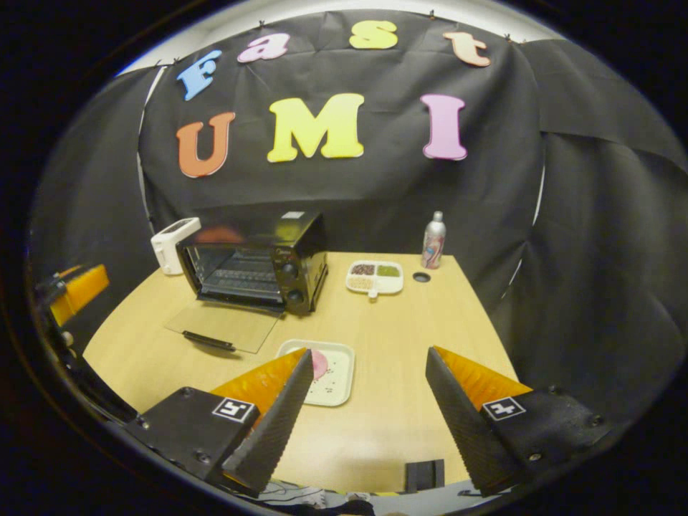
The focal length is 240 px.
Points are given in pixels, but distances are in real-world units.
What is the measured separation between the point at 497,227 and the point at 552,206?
25.4 cm

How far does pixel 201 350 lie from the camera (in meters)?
0.411

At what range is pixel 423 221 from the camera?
756 mm

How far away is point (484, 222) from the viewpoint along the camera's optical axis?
716mm

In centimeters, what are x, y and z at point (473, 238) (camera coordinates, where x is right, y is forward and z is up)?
(47.9, 75.2, 8.6)

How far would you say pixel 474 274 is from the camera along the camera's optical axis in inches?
32.20

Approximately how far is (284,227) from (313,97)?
22.77 inches

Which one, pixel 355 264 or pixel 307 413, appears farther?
pixel 355 264

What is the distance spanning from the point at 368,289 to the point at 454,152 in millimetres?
579

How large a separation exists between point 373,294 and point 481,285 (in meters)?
0.577

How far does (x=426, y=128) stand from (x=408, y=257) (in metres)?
0.515

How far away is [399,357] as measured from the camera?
383mm

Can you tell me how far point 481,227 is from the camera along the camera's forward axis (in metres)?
0.726

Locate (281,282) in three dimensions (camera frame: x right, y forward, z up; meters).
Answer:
(-0.134, 0.473, -0.059)

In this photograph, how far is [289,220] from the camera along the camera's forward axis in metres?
0.575

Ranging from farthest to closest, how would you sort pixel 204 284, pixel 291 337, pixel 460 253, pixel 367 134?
pixel 460 253, pixel 367 134, pixel 204 284, pixel 291 337

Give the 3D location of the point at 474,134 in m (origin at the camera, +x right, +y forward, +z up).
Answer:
(0.431, 0.580, 0.492)

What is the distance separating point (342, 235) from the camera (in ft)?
2.695

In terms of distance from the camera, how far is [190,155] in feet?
2.249

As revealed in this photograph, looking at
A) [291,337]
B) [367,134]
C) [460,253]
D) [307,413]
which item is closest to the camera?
[307,413]

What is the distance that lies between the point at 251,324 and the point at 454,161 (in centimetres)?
82.2

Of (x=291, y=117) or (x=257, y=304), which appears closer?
(x=257, y=304)
